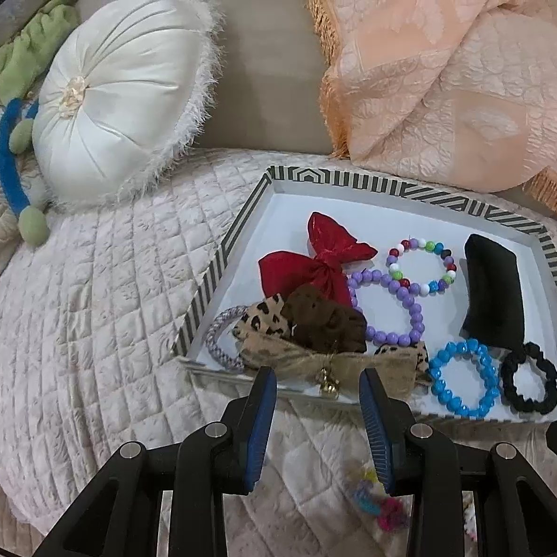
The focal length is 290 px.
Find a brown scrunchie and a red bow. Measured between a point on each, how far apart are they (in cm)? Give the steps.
Brown scrunchie: pixel (319, 316), depth ≈ 17.2 cm
Red bow: pixel (314, 264), depth ≈ 22.5 cm
Difference in the image plane ≈ 3.9 cm
Depth difference = 22.5 − 17.2 = 5.3 cm
Distance = √(difference in the image plane² + depth difference²) = √(3.9² + 5.3²) = 6.6 cm
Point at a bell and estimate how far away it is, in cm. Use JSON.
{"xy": [327, 383], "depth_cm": 18.9}
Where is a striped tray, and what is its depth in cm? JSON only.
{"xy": [385, 184], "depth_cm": 27.9}
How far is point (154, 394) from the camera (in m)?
0.19
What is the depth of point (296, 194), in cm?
31.0
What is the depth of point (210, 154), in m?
0.41
